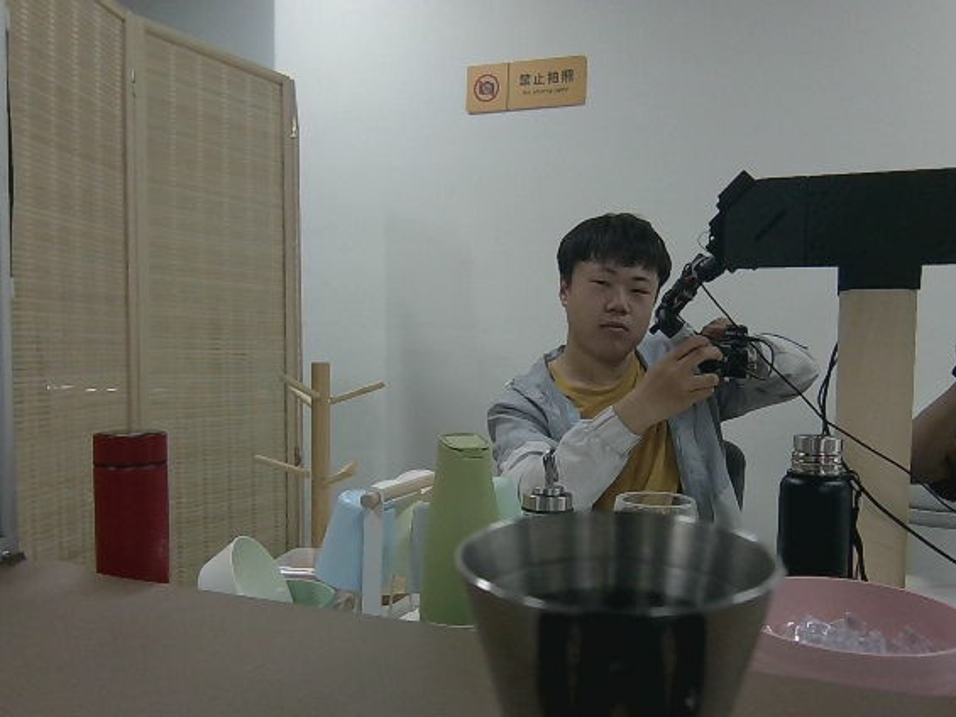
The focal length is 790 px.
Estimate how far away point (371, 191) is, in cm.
268.2
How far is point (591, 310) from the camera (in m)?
1.402
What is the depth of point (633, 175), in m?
2.422
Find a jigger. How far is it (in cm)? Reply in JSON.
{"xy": [618, 621], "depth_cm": 12.4}
